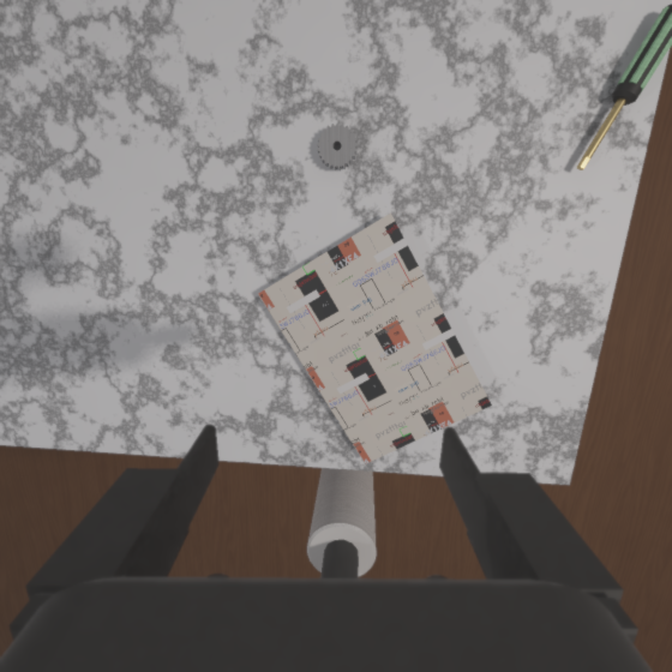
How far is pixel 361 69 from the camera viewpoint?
0.336 metres

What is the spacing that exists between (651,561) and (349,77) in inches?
83.47

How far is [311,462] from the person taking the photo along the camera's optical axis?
45.0 centimetres

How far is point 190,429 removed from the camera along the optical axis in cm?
45.0

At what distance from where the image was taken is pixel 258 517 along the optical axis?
1585mm

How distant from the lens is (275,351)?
0.415m

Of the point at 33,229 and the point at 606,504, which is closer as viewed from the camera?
the point at 33,229

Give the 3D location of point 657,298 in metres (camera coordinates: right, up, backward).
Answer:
(1.113, 0.131, -1.225)

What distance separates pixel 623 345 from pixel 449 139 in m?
1.329

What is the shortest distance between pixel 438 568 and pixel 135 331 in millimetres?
1710

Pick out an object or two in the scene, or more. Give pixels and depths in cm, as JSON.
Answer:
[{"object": "book", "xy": [376, 341], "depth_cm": 38.6}, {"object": "gear", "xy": [335, 139], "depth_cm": 34.0}, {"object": "screwdriver", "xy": [636, 76], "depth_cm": 30.4}]

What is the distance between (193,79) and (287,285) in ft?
0.720

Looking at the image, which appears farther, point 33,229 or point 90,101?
point 33,229

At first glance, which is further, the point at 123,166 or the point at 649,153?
the point at 649,153

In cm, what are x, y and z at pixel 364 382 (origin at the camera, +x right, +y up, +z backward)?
(3.2, -5.2, -39.9)

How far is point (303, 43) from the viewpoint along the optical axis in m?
0.335

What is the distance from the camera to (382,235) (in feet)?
1.172

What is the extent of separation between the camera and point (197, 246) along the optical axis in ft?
1.282
